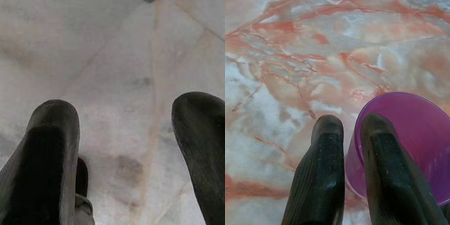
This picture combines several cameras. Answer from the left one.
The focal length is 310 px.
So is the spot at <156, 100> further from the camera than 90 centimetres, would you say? nope
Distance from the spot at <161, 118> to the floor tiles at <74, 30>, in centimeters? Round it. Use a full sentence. The vector from the floor tiles at <74, 30> to the spot at <161, 118> has a length of 27 centimetres.
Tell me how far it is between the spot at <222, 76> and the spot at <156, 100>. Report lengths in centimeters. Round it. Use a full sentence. The spot at <222, 76> and the spot at <156, 100> sit about 15 centimetres from each other.
